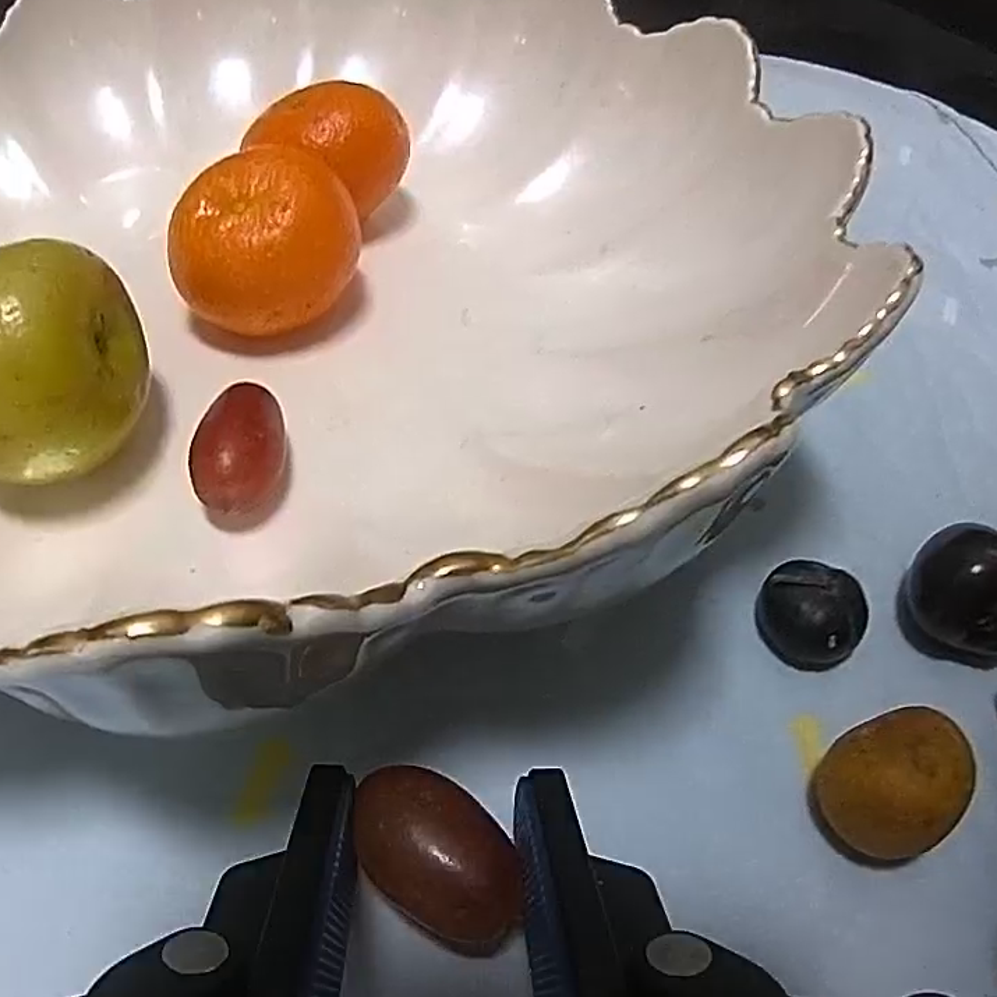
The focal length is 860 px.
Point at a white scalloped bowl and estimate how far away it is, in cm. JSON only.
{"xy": [587, 329], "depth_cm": 19.5}
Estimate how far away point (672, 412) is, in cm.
16.2
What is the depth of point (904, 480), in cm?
18.1
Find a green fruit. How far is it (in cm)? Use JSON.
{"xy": [29, 367], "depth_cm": 13.5}
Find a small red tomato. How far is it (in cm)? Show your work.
Position in the image: (239, 449)
Opposite edges: (192, 443), (287, 459)
Size in the image = √((287 − 192)² + (459 − 443)²) = 96 px
True size ≈ 1.8 cm
Distance = focal length × true size ÷ size in the image = 860 × 1.8 ÷ 96 = 16.1 cm
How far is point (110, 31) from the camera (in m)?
0.229
